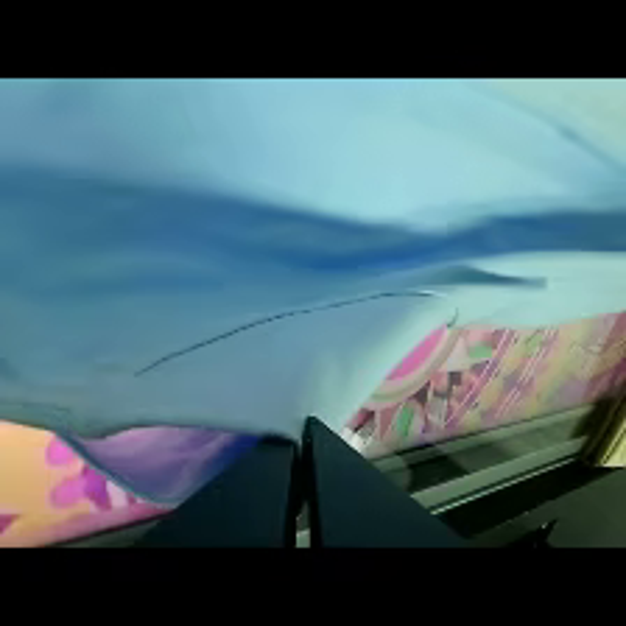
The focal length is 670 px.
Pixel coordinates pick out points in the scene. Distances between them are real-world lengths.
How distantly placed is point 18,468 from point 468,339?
0.353 m

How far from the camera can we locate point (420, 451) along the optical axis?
0.570m

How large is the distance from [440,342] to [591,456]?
0.471 m

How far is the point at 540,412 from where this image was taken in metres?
0.715

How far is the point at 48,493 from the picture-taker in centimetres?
32.9

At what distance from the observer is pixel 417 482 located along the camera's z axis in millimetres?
589

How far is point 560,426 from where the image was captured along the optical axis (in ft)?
2.537

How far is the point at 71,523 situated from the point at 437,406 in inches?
12.38

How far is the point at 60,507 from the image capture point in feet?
1.106

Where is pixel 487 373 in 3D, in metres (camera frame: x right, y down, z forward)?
(0.171, 0.043, 0.587)

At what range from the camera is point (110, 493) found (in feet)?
1.162

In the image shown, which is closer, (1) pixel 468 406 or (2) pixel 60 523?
(2) pixel 60 523

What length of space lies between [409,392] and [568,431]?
38.4 cm

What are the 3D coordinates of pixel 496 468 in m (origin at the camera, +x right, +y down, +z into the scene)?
(0.214, 0.152, 0.703)

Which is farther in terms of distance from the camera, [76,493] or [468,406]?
[468,406]

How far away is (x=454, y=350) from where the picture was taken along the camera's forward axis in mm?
527

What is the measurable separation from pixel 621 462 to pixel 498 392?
36.8 centimetres

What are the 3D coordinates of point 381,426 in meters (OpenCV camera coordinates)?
(0.068, 0.078, 0.510)

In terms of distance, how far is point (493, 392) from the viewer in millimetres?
614

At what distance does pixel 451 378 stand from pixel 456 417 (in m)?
0.058
